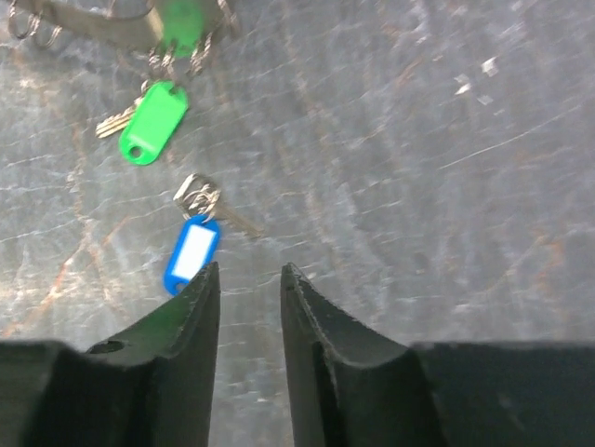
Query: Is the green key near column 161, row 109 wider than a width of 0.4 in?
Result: yes
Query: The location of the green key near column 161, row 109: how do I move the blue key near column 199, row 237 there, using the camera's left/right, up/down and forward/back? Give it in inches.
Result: left: 0.8 in / up: 2.8 in / back: 0.3 in
